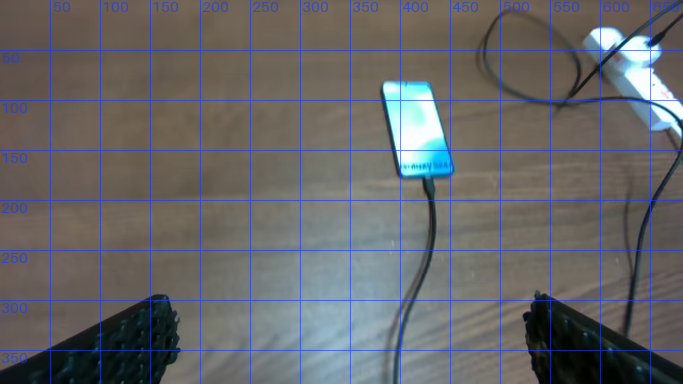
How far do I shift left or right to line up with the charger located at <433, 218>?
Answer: 0.11 m right
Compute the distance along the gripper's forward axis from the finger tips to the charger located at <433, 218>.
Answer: 0.30 m
